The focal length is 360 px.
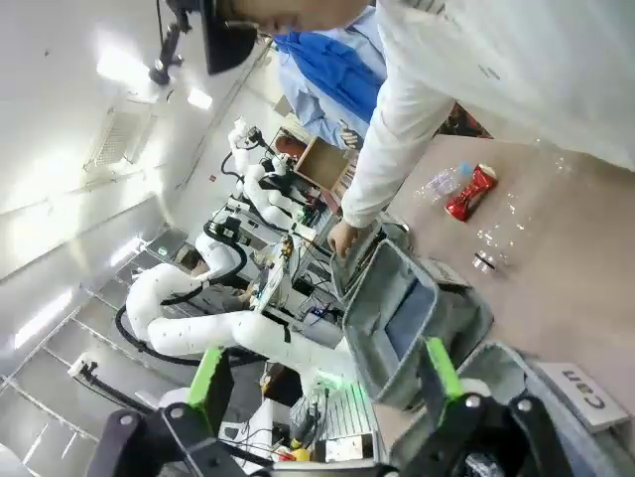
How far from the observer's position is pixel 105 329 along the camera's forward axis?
3552 mm

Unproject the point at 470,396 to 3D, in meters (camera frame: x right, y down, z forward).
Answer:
(0.047, 0.046, 0.097)

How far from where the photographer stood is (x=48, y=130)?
1676 mm

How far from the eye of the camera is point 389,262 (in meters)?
0.76

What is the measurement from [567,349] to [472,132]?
104.7 centimetres

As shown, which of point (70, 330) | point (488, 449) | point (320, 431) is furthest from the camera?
point (70, 330)

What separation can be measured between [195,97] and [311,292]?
9.394 feet

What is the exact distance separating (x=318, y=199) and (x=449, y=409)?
2729mm

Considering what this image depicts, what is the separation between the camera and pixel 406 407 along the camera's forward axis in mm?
545

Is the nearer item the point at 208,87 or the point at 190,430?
the point at 190,430

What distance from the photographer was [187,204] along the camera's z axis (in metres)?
5.45

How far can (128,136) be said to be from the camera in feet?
9.10

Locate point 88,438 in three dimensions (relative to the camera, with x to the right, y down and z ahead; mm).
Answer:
(-2159, 1815, 2549)

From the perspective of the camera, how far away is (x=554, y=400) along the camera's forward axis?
0.832 ft

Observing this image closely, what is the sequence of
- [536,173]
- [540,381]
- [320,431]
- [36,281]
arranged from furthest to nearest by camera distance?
[36,281]
[320,431]
[536,173]
[540,381]

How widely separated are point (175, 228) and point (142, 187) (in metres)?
1.71

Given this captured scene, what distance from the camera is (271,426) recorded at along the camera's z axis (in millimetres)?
1170

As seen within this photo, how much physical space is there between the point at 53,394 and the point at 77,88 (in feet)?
9.05

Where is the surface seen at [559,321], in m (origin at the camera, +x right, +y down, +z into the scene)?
(0.307, 0.096, 0.379)

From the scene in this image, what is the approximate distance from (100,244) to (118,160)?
4.278 ft

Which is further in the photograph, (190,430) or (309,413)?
(309,413)

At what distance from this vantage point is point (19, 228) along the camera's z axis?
5.940 feet

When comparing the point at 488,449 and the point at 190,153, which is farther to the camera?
the point at 190,153
